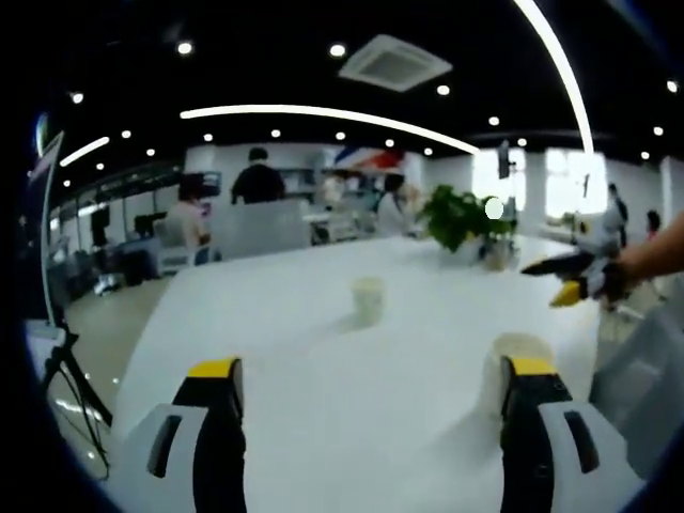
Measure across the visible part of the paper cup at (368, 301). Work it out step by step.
Actual size ≈ 5.9 cm
Endpoints: (353, 301), (384, 301)
Size in the image = 384 - 353 = 31 px
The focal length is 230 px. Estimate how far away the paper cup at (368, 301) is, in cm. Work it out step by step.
Depth = focal length · actual size / size in the image = 230 · 5.9 / 31 = 43.8 cm
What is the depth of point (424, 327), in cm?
43.0
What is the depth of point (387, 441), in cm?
19.3
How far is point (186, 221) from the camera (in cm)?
161.6
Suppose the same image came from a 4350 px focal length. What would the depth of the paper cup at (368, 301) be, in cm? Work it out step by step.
Depth = focal length · actual size / size in the image = 4350 · 5.9 / 31 = 827.9 cm
